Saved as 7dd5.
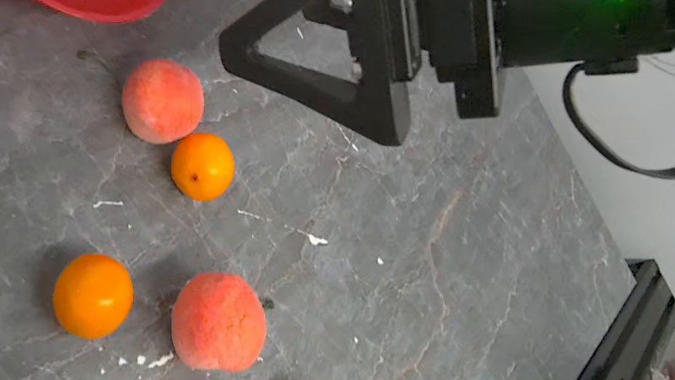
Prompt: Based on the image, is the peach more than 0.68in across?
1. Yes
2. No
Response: 1. Yes

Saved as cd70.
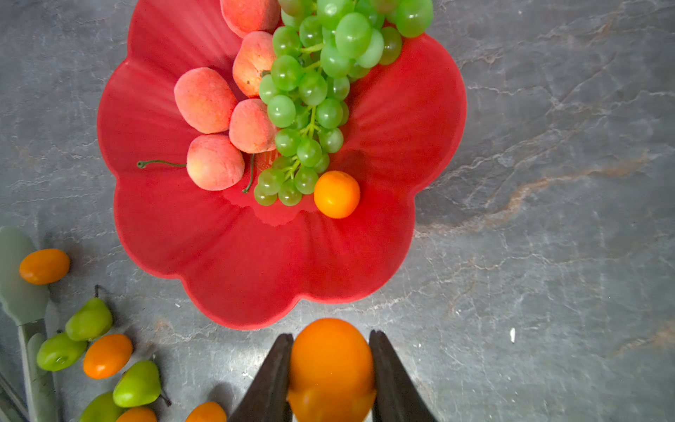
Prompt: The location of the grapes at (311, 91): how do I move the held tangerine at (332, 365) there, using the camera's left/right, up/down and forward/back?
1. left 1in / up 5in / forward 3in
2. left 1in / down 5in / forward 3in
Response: 1. left 1in / up 5in / forward 3in

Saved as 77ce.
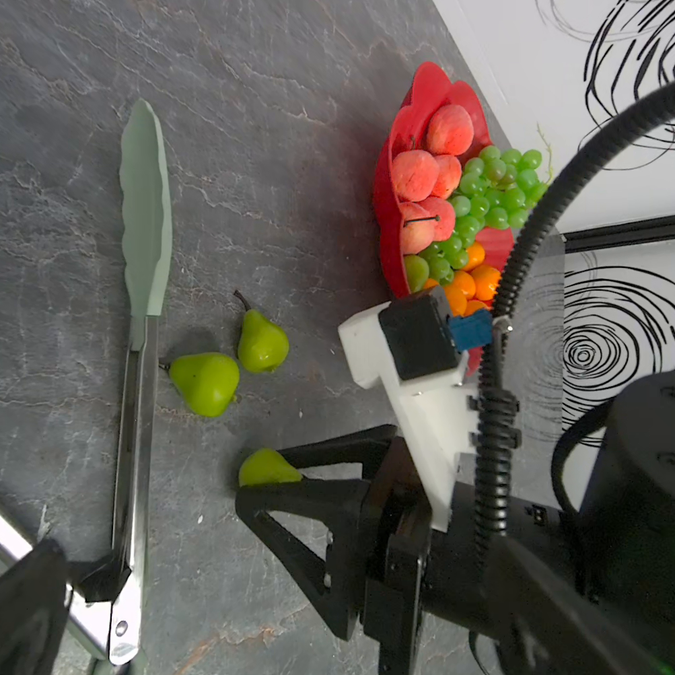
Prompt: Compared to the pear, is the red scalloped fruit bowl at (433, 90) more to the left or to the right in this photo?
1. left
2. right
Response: 2. right

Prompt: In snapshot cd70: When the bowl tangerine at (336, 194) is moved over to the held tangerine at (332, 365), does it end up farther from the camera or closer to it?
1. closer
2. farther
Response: 1. closer

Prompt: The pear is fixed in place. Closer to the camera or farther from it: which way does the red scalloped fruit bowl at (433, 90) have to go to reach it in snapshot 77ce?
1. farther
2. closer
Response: 2. closer

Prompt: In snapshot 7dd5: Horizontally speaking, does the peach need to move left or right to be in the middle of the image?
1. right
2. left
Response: 1. right

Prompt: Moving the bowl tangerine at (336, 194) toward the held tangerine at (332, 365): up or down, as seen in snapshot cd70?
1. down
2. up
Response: 1. down

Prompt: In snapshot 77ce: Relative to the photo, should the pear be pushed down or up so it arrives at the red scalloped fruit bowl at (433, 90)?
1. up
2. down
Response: 1. up

